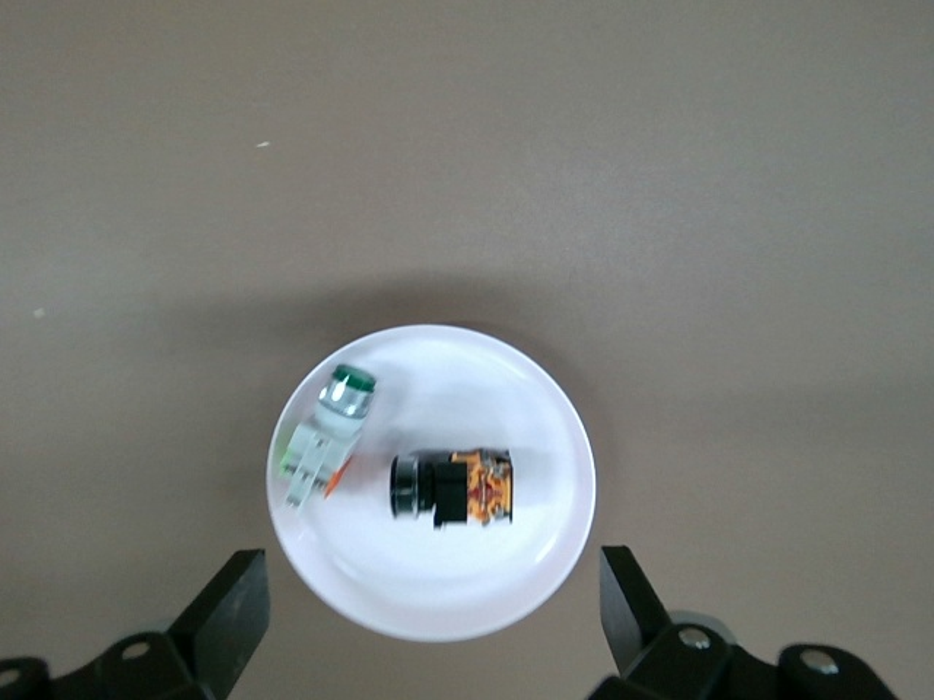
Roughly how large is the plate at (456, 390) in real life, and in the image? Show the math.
Real size ~ 18.3 cm
Opposite edges: (267, 483), (594, 483)
Apparent size = 594 - 267 = 327 px
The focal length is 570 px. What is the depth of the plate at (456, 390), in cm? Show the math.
Distance = focal length * real size / apparent size = 570 * 18.3 / 327 = 31.9 cm
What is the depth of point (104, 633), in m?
0.356
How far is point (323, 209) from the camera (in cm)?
31.4
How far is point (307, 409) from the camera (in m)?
0.311
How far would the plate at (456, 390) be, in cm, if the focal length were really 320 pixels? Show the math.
Distance = focal length * real size / apparent size = 320 * 18.3 / 327 = 17.9 cm
